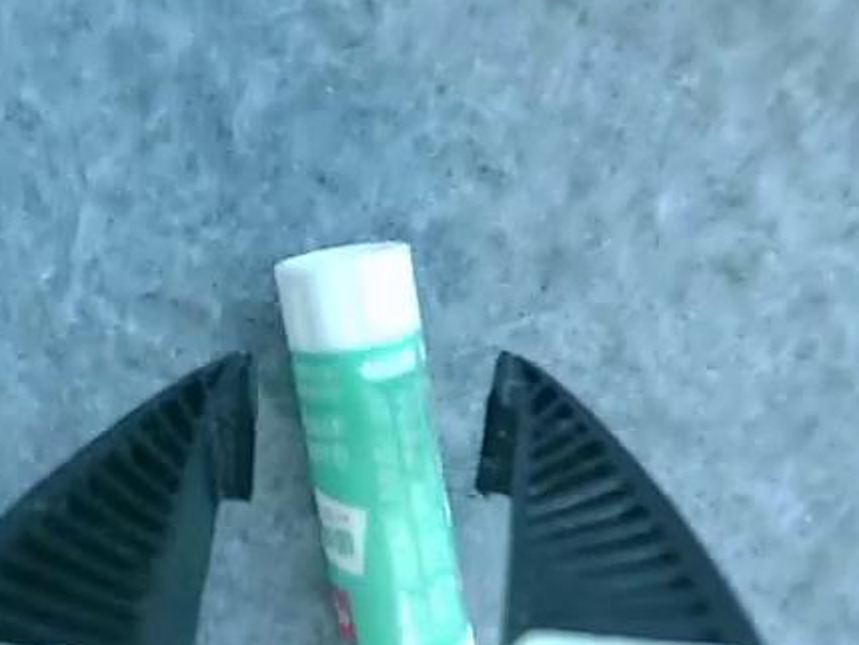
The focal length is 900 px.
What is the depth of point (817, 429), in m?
0.152
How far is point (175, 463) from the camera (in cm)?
10.3
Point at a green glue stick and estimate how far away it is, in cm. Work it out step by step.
Position in the image: (369, 465)
Edge pixels: (312, 481), (441, 461)
Apparent size = sqrt((441 - 312)^2 + (481 - 461)^2) = 131 px
Real size: about 1.9 cm
Depth = focal length * real size / apparent size = 900 * 1.9 / 131 = 13.1 cm
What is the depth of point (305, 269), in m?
0.128
